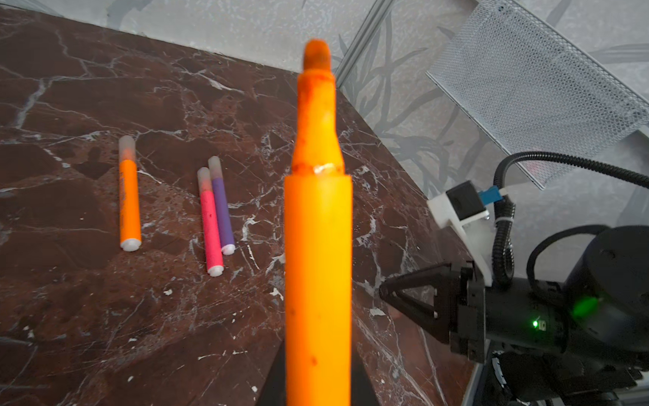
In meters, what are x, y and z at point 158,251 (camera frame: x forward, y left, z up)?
(0.249, 0.165, -0.045)

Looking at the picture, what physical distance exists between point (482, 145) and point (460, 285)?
541 millimetres

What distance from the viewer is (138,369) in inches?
7.62

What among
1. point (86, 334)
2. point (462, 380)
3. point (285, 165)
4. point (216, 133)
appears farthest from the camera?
point (285, 165)

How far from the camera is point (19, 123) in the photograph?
0.808 ft

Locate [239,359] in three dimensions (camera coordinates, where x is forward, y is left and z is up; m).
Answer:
(0.235, 0.079, -0.136)

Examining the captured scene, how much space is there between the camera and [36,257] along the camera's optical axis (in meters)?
0.198

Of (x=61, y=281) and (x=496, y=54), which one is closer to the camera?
(x=61, y=281)

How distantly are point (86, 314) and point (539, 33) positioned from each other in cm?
81.5

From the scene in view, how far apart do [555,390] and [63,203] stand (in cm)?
61.2

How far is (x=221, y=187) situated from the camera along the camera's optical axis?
0.319 m

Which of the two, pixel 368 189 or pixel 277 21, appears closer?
pixel 368 189

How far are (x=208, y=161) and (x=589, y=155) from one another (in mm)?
701

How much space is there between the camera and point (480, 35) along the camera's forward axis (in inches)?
23.14

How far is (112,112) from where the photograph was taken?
0.311 m

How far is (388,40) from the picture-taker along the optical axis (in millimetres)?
755

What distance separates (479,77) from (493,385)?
2.324 feet

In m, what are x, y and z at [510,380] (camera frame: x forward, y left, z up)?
(0.391, -0.281, -0.250)

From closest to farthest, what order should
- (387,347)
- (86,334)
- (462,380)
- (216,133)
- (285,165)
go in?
(462,380), (86,334), (387,347), (216,133), (285,165)

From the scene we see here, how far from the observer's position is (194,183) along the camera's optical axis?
1.044ft

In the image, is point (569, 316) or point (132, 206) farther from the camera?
point (132, 206)

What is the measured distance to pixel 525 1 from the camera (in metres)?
0.557

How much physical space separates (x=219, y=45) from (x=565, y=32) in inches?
28.62
